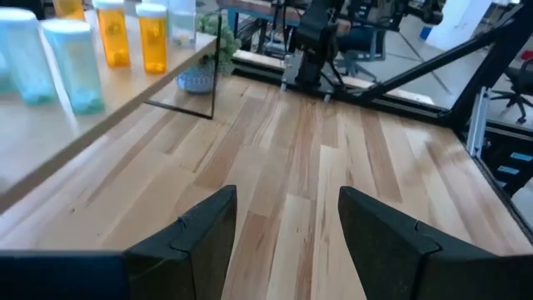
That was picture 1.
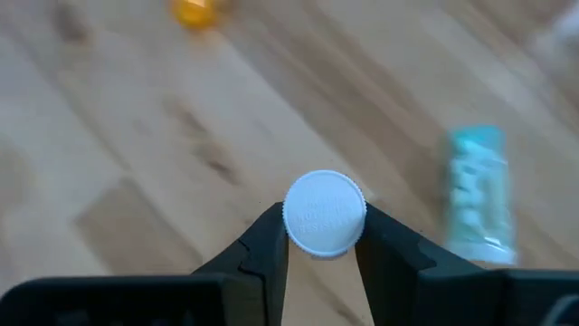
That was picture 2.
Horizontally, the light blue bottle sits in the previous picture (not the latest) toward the left.
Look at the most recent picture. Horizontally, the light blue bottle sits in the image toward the right.
